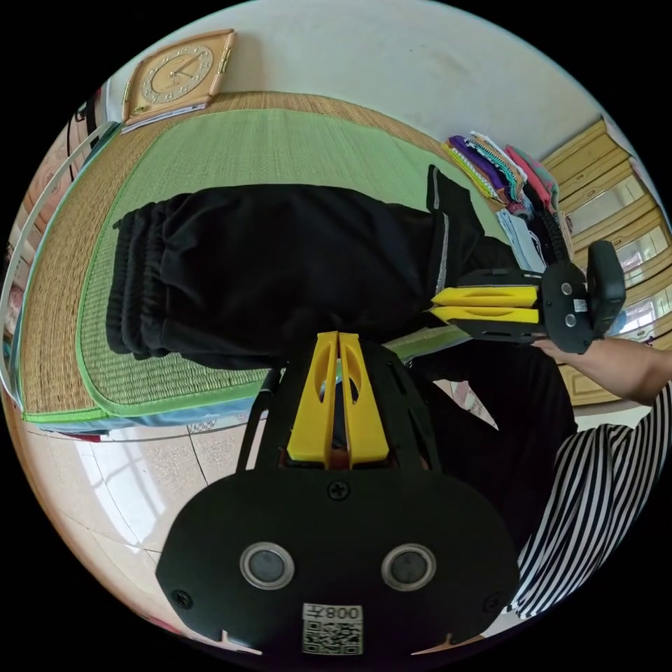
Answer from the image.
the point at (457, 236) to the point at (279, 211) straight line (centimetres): 37.9
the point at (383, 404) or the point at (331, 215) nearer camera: point at (383, 404)
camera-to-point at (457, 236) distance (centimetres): 36.0
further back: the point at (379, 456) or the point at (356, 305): point at (356, 305)
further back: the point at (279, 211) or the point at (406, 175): point at (406, 175)
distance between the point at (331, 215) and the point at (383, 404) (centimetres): 26.5
